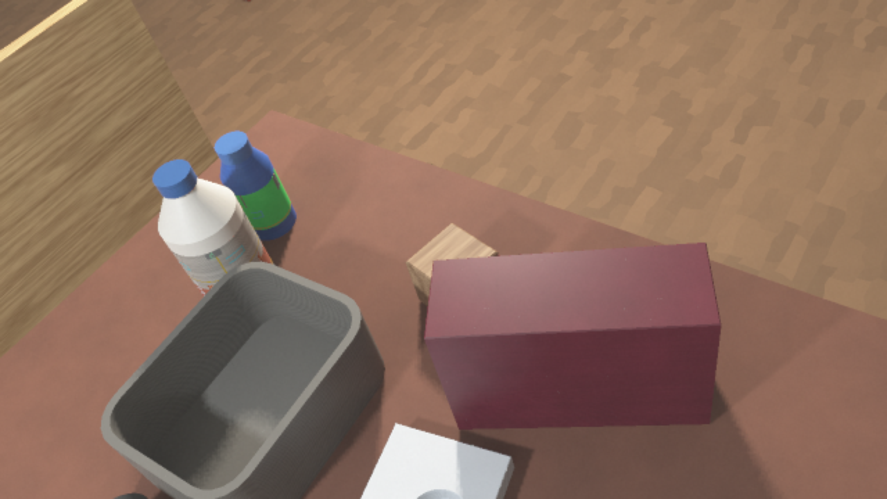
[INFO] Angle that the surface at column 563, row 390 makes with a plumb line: 0°
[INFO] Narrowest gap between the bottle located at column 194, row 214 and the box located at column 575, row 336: 0.187 m
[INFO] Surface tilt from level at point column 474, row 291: 0°
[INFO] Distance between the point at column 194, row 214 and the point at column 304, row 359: 0.145 m
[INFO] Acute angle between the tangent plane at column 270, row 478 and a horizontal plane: 90°
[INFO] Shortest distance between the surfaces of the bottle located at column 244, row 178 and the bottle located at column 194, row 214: 0.027 m
